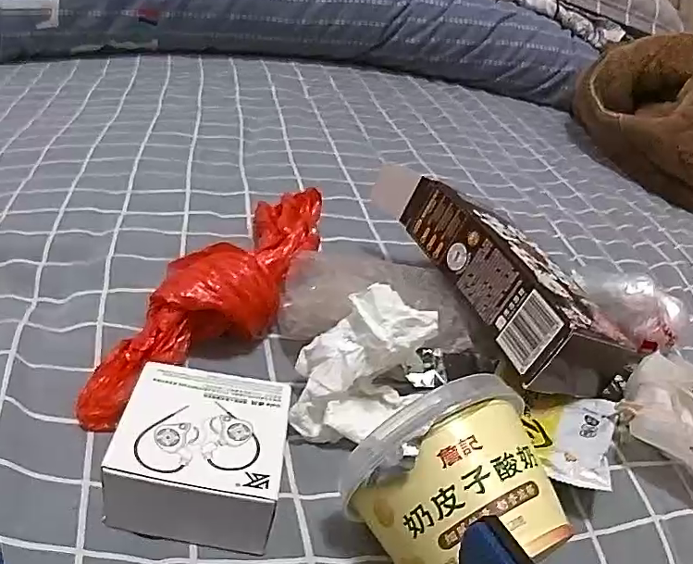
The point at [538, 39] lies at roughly 945 millimetres from the camera.
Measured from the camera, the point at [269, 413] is 239 millimetres away.
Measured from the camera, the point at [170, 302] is 287 millimetres away.
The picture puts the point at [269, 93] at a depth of 753 millimetres.
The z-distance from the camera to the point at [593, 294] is 400 millimetres.
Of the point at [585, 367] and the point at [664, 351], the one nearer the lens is the point at [585, 367].
